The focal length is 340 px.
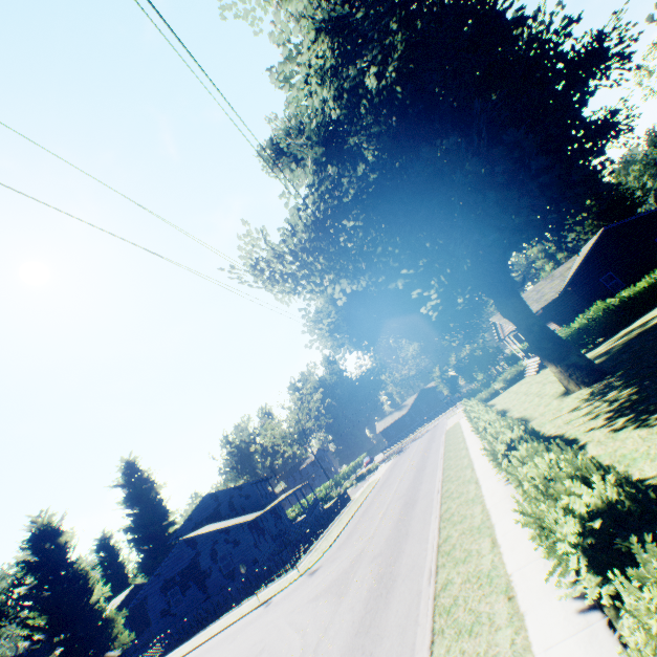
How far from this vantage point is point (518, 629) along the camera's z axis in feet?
18.2

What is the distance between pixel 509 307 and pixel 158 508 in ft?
204

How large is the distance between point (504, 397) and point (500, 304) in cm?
1665

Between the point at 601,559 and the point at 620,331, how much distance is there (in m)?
25.1

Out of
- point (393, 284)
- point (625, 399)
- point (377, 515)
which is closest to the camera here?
point (625, 399)

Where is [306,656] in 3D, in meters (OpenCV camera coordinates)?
(-0.64, 9.67, 9.86)

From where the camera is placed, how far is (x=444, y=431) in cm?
3813

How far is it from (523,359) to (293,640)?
118ft

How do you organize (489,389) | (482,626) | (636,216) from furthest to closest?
(489,389) > (636,216) > (482,626)

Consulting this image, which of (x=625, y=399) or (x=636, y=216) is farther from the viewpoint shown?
(x=636, y=216)

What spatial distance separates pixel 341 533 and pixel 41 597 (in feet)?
172

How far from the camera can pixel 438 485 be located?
17994 mm

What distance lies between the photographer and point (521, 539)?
7.92 m

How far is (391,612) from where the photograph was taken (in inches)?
355

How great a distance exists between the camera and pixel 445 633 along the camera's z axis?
6.62m

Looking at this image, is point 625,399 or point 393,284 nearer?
point 625,399

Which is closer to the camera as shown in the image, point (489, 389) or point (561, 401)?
point (561, 401)

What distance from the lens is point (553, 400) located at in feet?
59.9

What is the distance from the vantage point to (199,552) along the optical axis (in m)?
31.1

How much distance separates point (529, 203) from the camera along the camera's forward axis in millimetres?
10299

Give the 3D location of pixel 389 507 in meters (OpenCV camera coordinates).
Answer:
(3.80, 11.18, 20.90)

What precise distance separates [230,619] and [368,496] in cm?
1464

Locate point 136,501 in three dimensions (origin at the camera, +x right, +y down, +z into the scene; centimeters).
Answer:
(-3152, 2846, 5497)
